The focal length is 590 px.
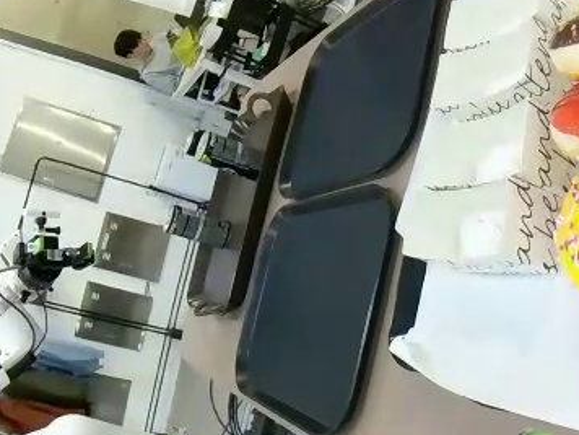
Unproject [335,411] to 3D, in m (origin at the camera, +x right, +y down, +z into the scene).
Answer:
(0.044, 0.189, 0.554)

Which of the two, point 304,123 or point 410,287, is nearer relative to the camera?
point 410,287

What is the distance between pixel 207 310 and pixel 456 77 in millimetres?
704

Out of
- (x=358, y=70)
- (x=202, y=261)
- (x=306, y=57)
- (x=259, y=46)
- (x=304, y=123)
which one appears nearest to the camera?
(x=358, y=70)

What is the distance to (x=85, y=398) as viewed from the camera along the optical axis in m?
3.738

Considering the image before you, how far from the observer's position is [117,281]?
3.962 m

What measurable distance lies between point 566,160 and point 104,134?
4002 mm

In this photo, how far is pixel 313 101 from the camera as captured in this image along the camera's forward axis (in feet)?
2.826

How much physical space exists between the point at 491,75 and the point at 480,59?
24 mm

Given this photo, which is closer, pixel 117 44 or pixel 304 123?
pixel 304 123

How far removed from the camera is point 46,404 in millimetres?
3635

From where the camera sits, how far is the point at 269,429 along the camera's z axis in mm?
989

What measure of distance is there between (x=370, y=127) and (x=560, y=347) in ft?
1.299

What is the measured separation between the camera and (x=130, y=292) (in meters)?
3.984

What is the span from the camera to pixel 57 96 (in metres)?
3.932

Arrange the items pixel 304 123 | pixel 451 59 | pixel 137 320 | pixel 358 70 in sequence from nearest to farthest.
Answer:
pixel 451 59
pixel 358 70
pixel 304 123
pixel 137 320

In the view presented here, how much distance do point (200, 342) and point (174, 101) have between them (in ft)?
11.073

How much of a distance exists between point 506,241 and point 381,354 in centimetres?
20.5

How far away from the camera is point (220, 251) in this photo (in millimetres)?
1082

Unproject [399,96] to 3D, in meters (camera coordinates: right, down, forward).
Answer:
(0.117, -0.132, 0.625)

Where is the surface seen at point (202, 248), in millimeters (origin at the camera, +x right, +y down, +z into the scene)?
(-175, 60, 1176)

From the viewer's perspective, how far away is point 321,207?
730 millimetres

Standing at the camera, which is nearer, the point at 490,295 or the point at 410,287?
the point at 490,295
